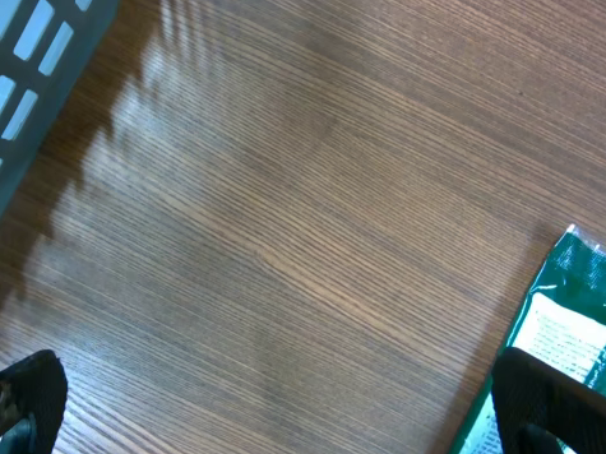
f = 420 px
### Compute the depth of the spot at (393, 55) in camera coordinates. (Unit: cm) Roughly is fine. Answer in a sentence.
I'd say 26 centimeters.

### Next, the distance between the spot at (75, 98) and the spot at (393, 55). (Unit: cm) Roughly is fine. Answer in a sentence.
I'd say 20 centimeters.

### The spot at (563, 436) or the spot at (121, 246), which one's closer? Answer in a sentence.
Pretty sure it's the spot at (563, 436).

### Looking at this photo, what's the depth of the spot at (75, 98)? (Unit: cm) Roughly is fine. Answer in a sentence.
Its depth is about 24 centimeters.

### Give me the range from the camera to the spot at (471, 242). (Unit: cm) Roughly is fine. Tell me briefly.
About 26 centimeters.

